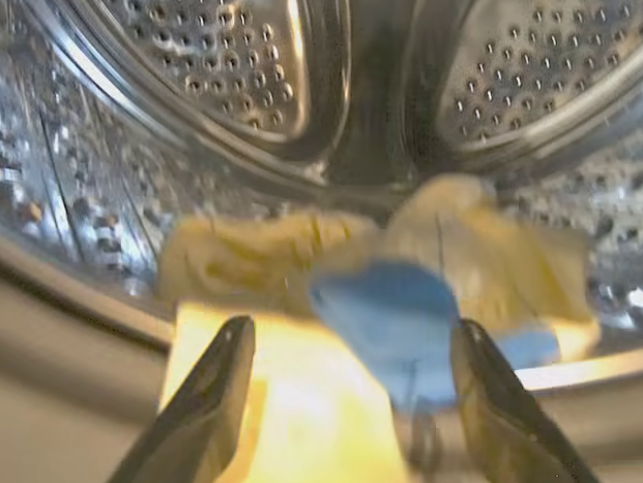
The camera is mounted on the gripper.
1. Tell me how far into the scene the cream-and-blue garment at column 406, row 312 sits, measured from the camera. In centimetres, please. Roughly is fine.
The camera is separated from the cream-and-blue garment at column 406, row 312 by 14 centimetres.
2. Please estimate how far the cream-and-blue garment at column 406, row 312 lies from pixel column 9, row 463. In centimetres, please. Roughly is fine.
Straight-line distance, the cream-and-blue garment at column 406, row 312 to pixel column 9, row 463: 10 centimetres.
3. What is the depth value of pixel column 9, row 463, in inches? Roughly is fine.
From the lens, pixel column 9, row 463 is about 4 inches away.
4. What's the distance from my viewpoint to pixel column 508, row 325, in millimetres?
Pixel column 508, row 325 sits 149 millimetres from the camera.
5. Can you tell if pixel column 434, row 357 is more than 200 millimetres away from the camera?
no
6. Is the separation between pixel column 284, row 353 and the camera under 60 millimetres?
no
